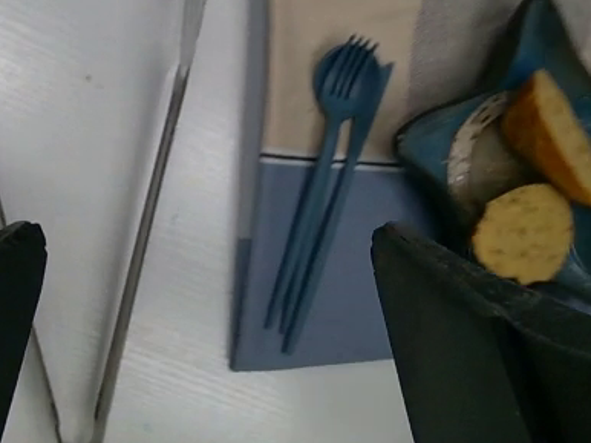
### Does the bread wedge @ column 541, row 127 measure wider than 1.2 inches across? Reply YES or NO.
YES

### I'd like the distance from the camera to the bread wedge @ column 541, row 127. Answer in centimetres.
approx. 35.8 centimetres

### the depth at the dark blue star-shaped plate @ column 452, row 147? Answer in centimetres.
approx. 38.4 centimetres

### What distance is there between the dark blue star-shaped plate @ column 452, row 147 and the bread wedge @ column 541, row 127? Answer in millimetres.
approx. 52 millimetres

